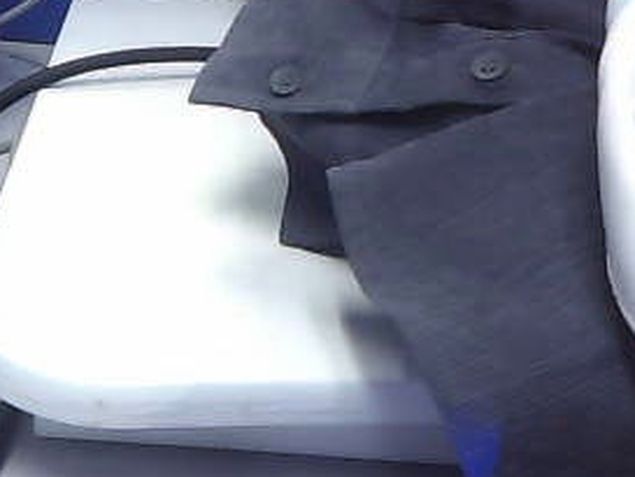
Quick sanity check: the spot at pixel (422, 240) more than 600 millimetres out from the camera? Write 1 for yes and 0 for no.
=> 0
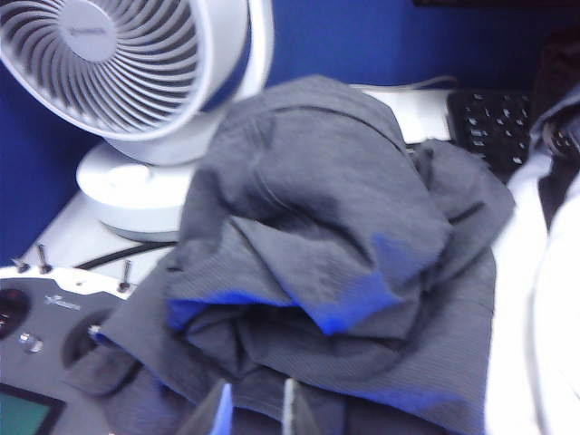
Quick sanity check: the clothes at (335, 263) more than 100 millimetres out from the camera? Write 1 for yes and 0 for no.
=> 1
